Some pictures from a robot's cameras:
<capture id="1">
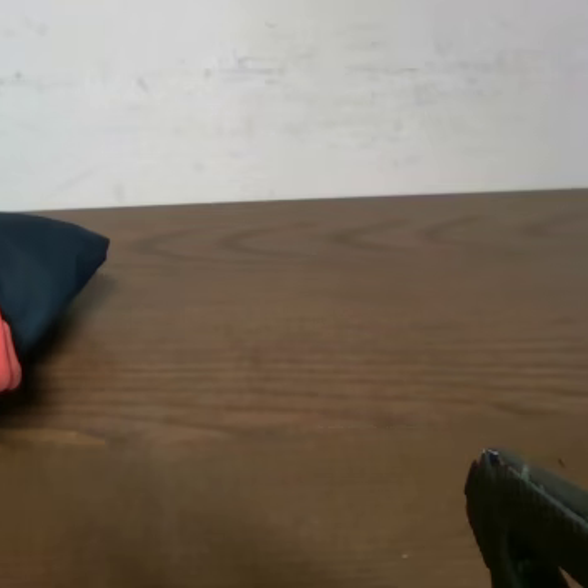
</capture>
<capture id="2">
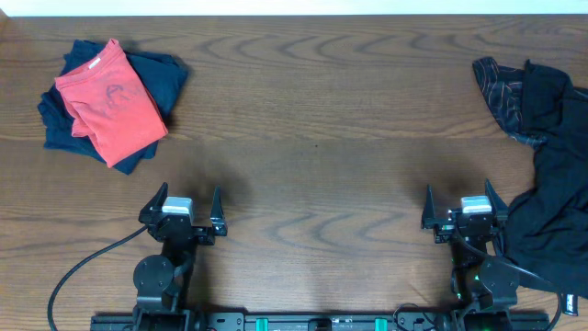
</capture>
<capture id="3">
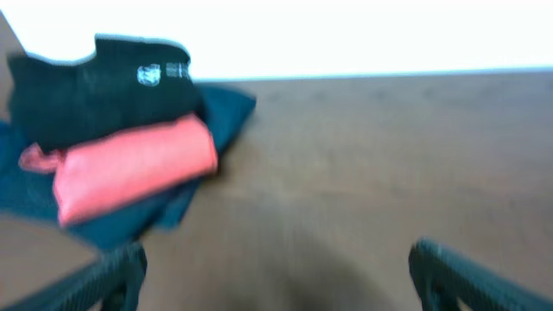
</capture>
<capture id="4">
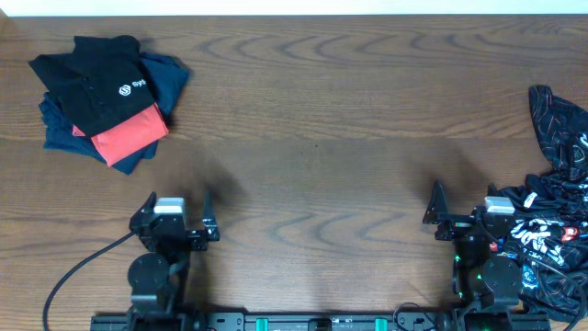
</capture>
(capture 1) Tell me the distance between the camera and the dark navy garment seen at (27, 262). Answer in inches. It's about 14.5 inches away.
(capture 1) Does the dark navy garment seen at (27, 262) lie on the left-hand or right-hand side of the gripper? Left, I think.
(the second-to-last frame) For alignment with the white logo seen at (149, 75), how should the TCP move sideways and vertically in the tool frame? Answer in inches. Translate 5.4 inches left and 0.7 inches up.
